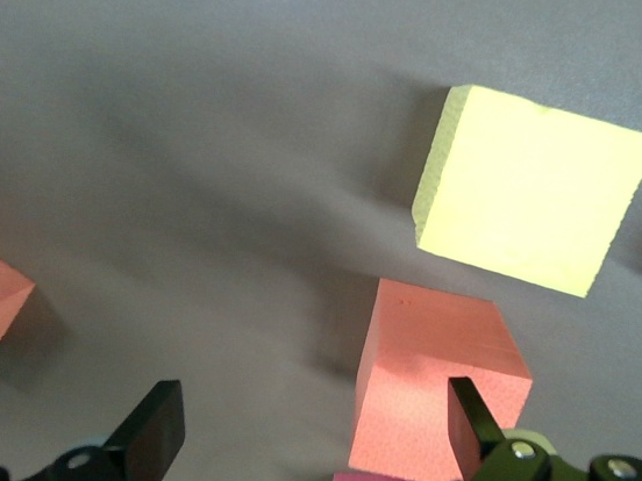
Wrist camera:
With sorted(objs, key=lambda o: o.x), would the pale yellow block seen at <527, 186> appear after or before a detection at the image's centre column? after
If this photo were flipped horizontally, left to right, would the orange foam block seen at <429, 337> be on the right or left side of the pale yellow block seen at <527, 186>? right
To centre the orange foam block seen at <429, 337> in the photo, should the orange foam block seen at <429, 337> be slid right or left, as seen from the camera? left
